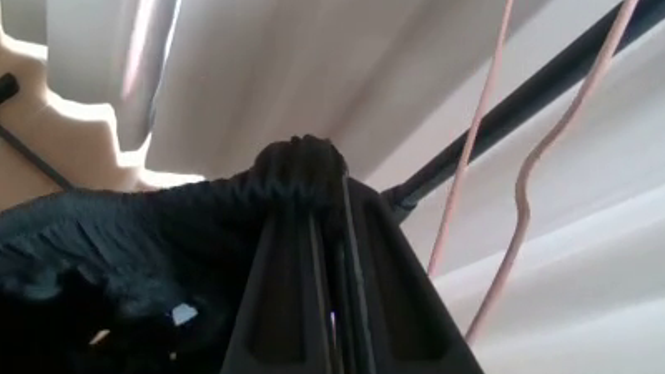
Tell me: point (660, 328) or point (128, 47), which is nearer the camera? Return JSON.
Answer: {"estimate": "point (660, 328)"}
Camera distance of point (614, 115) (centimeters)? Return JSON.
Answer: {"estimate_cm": 62.7}
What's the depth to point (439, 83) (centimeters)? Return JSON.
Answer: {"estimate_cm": 68.9}
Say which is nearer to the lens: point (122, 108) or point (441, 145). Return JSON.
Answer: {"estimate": "point (441, 145)"}
